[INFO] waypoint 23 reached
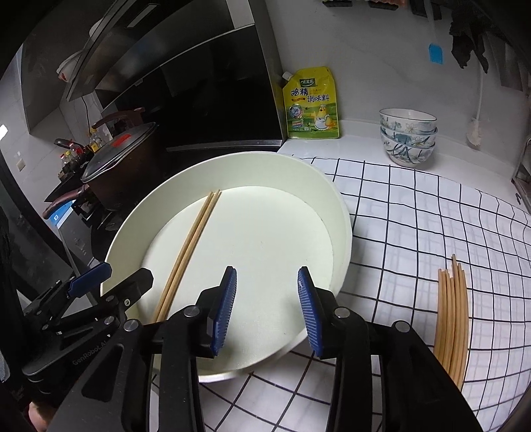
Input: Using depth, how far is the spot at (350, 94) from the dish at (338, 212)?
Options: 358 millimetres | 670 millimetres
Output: 358 millimetres
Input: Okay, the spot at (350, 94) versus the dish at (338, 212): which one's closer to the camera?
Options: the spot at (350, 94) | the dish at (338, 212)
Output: the dish at (338, 212)
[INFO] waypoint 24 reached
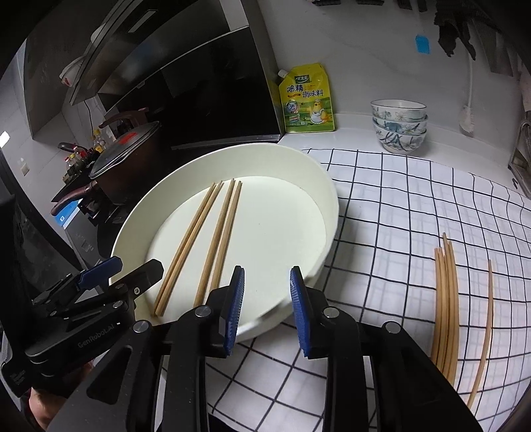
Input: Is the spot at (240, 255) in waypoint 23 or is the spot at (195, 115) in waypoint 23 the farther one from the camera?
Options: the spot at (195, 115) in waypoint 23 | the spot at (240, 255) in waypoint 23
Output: the spot at (195, 115) in waypoint 23
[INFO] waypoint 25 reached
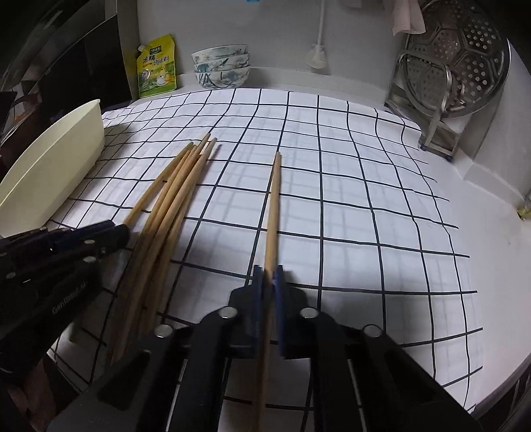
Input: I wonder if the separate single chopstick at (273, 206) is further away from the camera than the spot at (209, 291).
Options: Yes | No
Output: Yes
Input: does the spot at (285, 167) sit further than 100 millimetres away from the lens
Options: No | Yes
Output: Yes
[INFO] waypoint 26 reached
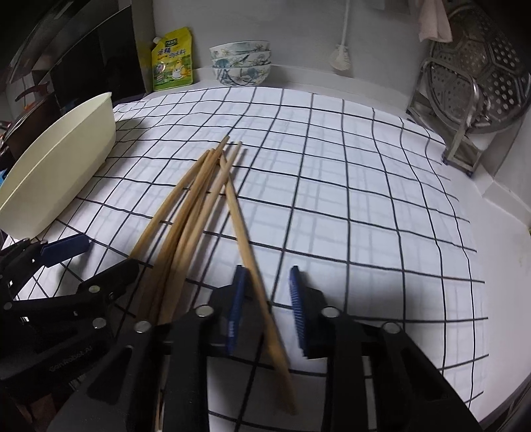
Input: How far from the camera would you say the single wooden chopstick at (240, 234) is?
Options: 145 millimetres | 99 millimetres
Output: 145 millimetres
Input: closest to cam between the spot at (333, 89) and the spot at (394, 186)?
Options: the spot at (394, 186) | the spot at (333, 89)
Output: the spot at (394, 186)
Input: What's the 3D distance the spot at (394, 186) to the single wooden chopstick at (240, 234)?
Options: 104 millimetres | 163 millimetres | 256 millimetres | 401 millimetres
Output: 163 millimetres
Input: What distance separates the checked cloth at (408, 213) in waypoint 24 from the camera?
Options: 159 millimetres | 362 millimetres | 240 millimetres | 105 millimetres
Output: 240 millimetres
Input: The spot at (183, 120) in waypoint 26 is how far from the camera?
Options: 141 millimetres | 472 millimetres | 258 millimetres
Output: 258 millimetres
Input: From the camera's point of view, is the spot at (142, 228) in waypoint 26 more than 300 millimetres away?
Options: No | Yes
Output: No
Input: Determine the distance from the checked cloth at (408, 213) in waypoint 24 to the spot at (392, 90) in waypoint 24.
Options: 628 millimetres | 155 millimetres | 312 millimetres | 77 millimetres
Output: 312 millimetres
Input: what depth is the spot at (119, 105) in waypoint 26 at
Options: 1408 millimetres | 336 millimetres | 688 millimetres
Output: 336 millimetres
